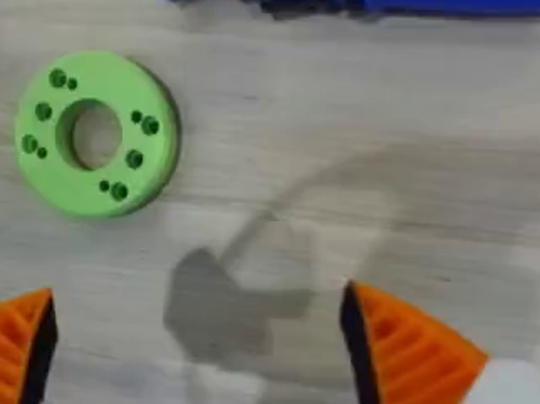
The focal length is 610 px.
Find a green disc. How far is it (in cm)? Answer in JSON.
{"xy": [93, 77], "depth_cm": 32.3}
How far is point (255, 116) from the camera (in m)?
0.325
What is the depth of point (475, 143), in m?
0.303
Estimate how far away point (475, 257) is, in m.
0.308
